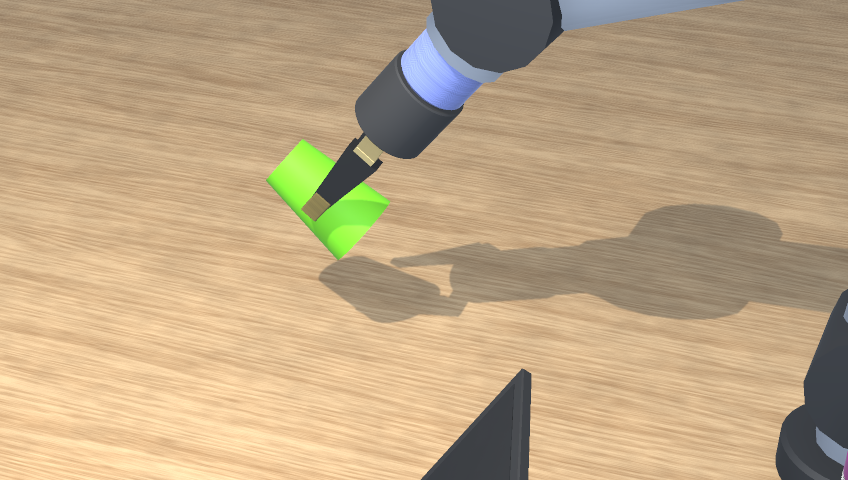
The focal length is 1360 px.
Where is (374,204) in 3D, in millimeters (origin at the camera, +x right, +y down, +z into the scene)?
(-44, -32, 1209)

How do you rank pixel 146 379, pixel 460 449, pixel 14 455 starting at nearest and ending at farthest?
pixel 460 449, pixel 14 455, pixel 146 379

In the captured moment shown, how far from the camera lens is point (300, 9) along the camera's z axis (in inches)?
79.81

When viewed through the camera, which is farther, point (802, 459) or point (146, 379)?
point (146, 379)

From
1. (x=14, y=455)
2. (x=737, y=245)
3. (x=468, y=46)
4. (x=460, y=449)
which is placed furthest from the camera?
(x=737, y=245)

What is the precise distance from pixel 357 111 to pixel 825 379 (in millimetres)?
436

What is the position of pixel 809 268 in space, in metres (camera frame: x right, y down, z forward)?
(0.399, 0.030, 1.406)

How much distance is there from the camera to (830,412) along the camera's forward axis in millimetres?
1038

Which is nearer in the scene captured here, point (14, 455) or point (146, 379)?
point (14, 455)

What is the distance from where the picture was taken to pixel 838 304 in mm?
1090

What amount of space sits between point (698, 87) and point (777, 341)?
1.973 ft

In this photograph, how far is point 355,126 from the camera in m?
1.68

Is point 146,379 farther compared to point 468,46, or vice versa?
point 146,379

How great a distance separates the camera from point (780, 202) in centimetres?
153.1

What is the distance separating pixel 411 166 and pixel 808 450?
2.118 ft

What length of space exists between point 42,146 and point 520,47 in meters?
0.79

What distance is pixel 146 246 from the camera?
1414 millimetres

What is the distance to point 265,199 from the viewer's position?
150.9cm

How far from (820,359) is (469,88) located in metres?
0.35

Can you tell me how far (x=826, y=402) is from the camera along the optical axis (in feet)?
3.40

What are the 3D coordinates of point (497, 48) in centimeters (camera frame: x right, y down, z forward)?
(5.6, -14.6, 103.5)

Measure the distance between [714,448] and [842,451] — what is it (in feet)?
0.37

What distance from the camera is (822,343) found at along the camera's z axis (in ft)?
3.42
